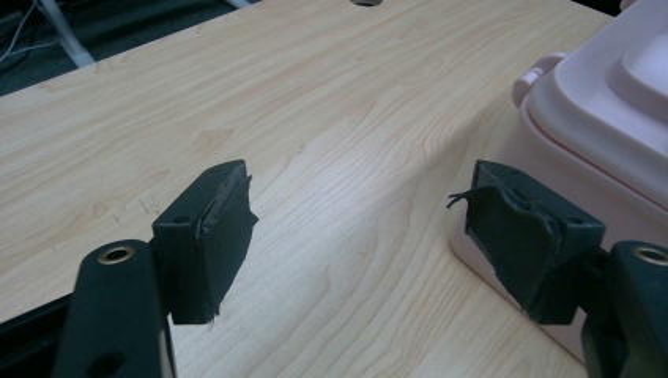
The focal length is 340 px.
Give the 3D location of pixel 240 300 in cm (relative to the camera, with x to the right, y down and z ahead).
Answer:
(-6.3, 7.4, 22.7)

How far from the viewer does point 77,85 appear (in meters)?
0.345

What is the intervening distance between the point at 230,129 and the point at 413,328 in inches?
9.05

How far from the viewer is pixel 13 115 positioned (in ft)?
1.033

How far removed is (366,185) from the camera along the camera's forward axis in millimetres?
290

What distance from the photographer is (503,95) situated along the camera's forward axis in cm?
37.2

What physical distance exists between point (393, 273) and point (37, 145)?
0.321 m

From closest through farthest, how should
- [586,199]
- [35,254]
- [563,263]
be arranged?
[563,263]
[586,199]
[35,254]

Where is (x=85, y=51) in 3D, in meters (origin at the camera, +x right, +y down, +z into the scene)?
(-1.031, -0.574, 1.407)

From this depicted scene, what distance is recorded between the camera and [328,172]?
11.65 inches

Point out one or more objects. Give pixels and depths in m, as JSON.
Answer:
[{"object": "box", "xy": [599, 142], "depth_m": 0.140}]

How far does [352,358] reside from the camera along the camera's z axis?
0.689 ft

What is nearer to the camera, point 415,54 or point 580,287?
point 580,287

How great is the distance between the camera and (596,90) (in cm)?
14.9

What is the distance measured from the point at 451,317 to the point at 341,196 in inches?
4.76

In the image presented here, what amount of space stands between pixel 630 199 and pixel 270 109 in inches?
11.23

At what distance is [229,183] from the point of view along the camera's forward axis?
9.0cm

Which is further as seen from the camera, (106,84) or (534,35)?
(534,35)
